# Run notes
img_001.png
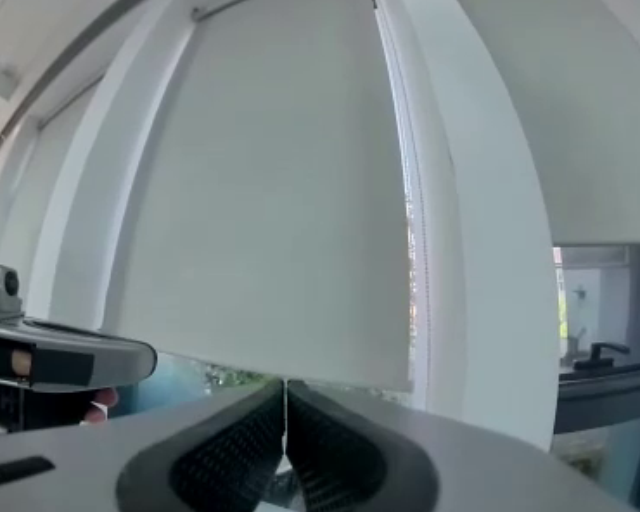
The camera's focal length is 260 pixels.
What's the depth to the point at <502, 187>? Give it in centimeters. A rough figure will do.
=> 22 cm
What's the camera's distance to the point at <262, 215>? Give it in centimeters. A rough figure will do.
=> 49 cm
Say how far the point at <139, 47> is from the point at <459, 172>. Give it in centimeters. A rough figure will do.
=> 104 cm
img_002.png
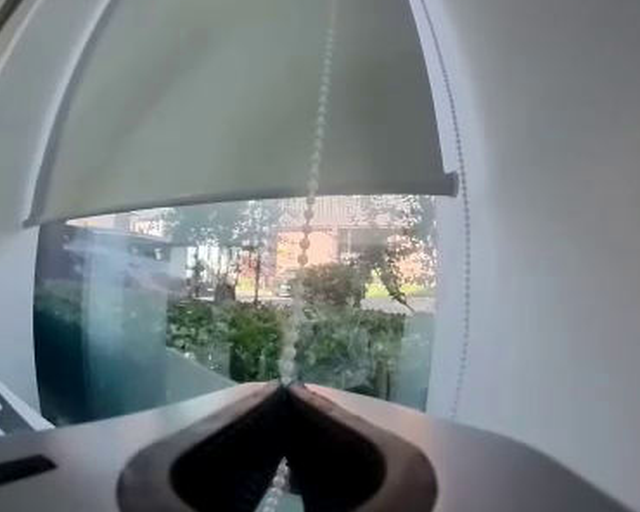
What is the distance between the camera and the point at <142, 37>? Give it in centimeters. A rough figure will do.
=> 33 cm
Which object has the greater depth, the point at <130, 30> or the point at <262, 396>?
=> The point at <130, 30>
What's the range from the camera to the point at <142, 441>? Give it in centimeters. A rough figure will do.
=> 5 cm
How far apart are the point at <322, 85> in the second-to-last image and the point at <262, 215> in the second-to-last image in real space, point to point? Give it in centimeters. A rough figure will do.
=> 34 cm
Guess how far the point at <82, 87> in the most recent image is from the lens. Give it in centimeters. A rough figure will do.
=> 36 cm
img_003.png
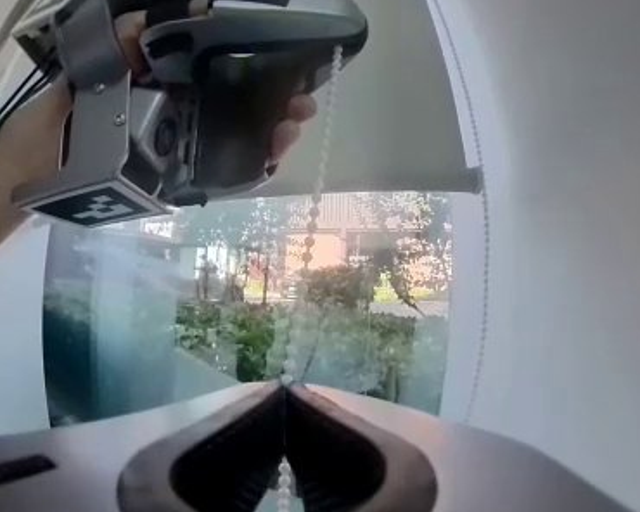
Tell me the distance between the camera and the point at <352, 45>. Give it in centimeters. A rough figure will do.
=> 11 cm
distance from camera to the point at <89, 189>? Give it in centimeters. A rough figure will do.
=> 8 cm
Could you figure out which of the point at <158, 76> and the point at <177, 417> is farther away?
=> The point at <158, 76>
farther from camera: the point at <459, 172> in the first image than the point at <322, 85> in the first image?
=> No
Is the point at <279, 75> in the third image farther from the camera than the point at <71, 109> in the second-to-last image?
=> No
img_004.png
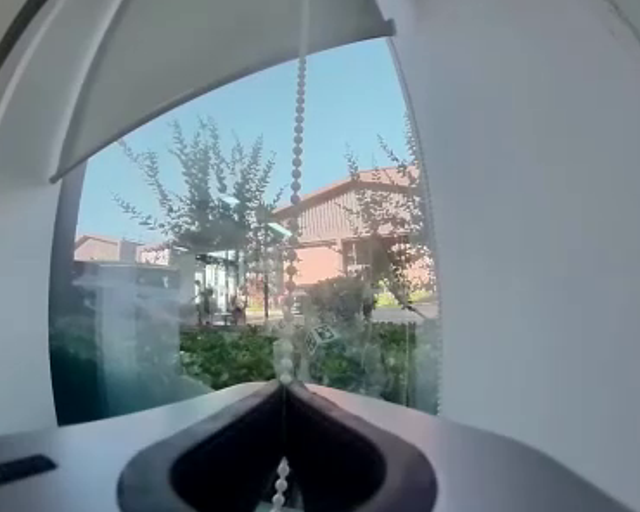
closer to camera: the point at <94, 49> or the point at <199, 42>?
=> The point at <199, 42>
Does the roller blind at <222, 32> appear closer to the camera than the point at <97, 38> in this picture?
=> Yes
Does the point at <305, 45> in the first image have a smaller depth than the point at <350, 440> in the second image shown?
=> No
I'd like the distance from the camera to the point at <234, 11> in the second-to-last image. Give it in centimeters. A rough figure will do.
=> 8 cm
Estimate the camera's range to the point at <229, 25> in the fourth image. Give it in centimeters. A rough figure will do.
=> 34 cm
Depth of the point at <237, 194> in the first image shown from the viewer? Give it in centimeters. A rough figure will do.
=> 52 cm
